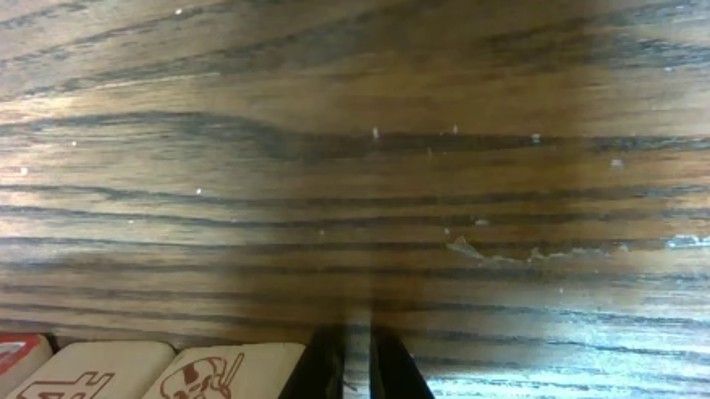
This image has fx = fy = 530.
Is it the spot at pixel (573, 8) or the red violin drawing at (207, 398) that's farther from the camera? red violin drawing at (207, 398)
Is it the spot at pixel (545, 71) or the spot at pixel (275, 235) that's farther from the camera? spot at pixel (275, 235)
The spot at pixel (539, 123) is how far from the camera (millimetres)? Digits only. 75
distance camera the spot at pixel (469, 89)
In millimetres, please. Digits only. 76
